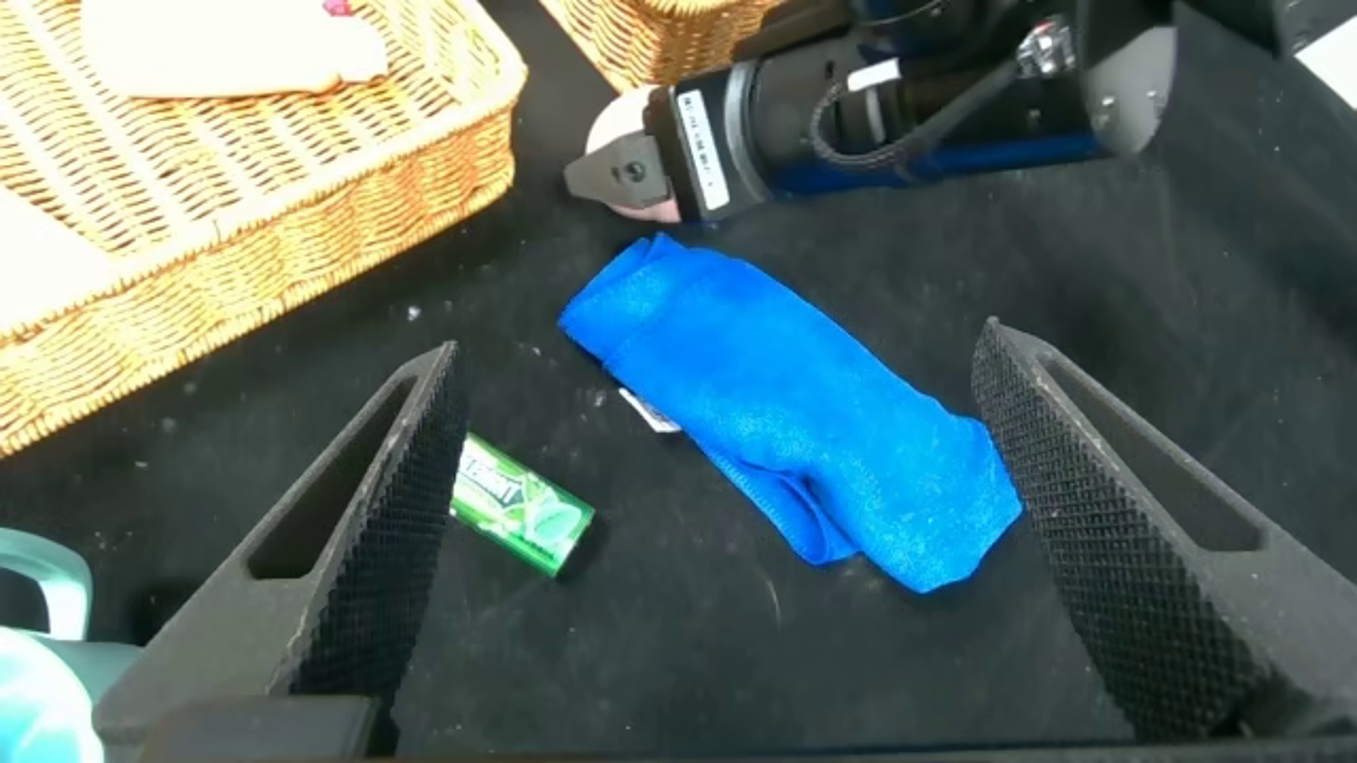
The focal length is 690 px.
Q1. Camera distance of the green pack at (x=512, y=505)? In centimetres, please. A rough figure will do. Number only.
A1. 27

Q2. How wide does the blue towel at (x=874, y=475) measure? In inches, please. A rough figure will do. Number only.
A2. 3

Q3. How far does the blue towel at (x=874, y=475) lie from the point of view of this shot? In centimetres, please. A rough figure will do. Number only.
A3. 27

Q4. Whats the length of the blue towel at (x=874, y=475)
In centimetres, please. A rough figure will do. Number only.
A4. 20

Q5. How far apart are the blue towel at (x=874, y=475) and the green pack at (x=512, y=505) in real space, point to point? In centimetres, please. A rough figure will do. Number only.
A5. 14

